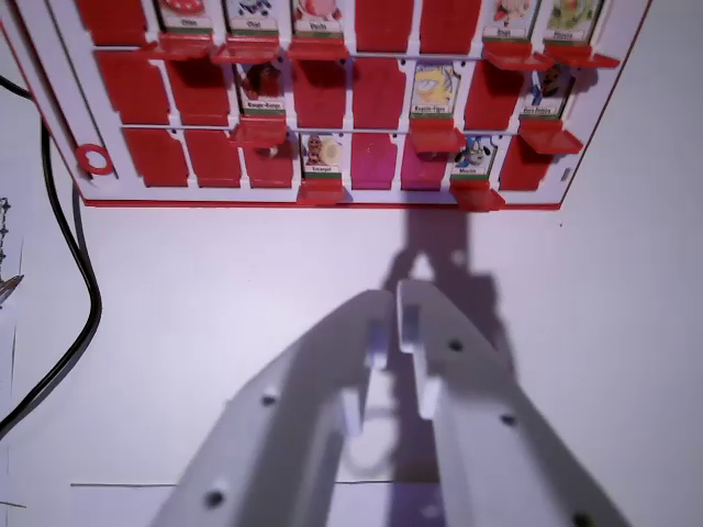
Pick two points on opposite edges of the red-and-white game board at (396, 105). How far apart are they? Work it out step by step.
Physical span ≈ 31.2 cm
Edge pixels: (38, 105), (605, 105)
Span in the image = 605 - 38 = 567 px
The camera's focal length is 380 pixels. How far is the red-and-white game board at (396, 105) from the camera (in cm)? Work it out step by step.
Depth = focal length × physical span / span in the image = 380 × 31.2 / 567 = 20.9 cm
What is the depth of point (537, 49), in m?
0.199
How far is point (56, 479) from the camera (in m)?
0.229
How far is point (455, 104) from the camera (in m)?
0.216
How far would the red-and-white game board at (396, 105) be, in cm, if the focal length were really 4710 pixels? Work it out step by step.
Depth = focal length × physical span / span in the image = 4710 × 31.2 / 567 = 259.2 cm
